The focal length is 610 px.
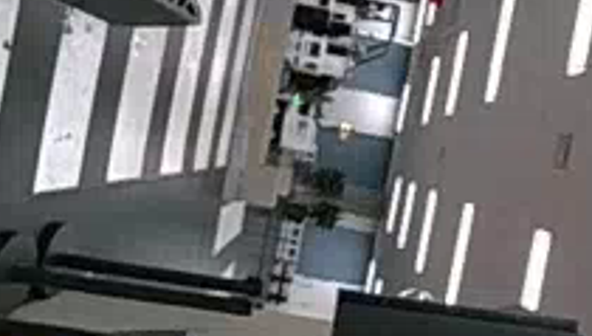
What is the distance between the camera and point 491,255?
17.529 feet

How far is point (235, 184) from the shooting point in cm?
672.3

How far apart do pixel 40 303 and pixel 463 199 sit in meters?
5.12

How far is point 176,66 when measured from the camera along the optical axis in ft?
13.12

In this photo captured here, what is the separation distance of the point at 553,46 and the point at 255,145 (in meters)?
3.42

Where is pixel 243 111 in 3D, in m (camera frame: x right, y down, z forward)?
(-0.529, -0.608, 6.824)

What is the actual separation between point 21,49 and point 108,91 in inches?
31.57

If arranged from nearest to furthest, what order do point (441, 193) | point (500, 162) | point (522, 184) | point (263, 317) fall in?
point (263, 317), point (522, 184), point (500, 162), point (441, 193)

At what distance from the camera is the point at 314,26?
30.068 feet

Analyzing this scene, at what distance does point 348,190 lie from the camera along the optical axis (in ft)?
42.89

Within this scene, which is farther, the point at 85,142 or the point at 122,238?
the point at 122,238

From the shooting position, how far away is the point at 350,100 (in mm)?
13043

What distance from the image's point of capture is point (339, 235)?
43.047 ft

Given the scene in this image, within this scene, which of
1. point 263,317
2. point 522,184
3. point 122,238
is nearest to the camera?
point 263,317

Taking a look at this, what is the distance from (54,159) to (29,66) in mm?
460

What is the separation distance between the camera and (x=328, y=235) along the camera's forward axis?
13160 millimetres

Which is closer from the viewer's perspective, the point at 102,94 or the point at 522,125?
the point at 102,94

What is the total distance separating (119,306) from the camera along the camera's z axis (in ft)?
8.84

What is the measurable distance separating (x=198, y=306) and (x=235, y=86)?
4029 millimetres

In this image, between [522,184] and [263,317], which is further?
[522,184]

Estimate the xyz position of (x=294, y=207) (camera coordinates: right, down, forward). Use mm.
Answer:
(18, 841, 13183)

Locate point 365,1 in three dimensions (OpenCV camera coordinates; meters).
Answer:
(1.143, -2.716, 9.958)

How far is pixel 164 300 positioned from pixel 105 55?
3.915 feet
